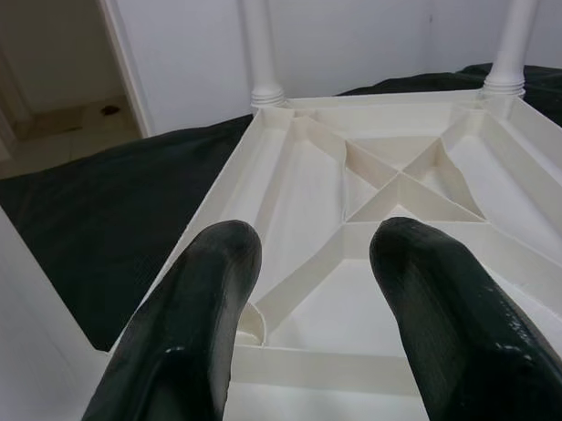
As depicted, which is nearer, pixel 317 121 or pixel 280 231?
pixel 280 231

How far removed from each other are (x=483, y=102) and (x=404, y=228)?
1.437ft

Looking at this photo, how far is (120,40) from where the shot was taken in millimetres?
519

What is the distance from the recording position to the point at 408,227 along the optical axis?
0.089m

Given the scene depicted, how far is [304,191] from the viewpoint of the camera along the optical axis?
1.241 feet

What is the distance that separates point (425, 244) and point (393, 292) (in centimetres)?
1.7

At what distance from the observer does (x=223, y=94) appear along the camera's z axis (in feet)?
1.889

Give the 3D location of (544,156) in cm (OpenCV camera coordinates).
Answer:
(24.8, -5.1, 35.1)

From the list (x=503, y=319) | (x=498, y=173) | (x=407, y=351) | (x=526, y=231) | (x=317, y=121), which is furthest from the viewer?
(x=317, y=121)

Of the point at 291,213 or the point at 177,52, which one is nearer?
the point at 291,213

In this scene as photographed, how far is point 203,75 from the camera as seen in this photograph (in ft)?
1.836

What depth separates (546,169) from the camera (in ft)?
1.054

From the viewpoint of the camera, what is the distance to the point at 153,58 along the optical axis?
538 mm

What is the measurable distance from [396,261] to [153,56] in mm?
548

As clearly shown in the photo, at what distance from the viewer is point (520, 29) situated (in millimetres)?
434

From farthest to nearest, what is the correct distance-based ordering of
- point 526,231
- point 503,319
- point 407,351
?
1. point 526,231
2. point 407,351
3. point 503,319

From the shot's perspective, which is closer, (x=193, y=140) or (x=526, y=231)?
(x=526, y=231)

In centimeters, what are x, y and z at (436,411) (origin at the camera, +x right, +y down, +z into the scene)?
(3.0, 3.8, 7.1)

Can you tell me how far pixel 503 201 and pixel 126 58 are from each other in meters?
0.505

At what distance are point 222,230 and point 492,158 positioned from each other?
391mm

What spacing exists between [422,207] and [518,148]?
139 millimetres

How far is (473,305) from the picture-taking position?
0.207 feet

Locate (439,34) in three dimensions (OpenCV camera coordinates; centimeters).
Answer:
(28.2, -31.5, 66.4)
